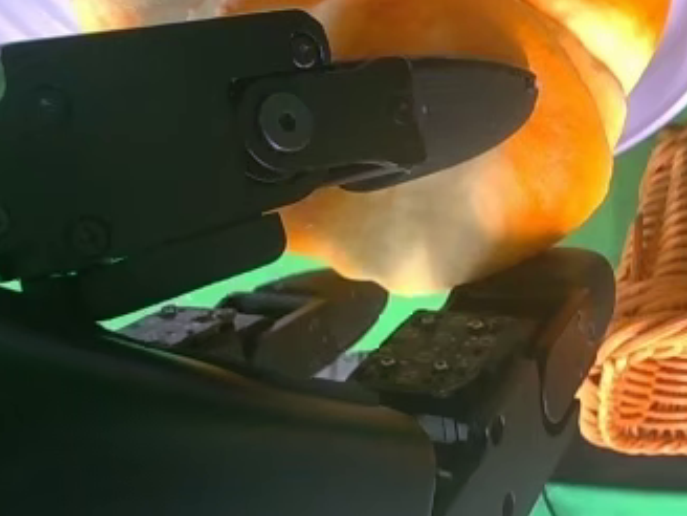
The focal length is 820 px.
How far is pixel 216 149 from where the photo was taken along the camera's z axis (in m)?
0.112

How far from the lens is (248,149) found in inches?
4.46

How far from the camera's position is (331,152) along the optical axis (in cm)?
12.0

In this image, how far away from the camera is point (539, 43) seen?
0.509ft

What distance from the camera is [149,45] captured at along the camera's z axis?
0.346ft

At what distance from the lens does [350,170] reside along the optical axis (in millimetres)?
124

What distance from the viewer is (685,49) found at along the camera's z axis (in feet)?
0.615

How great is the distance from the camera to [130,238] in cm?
10.8
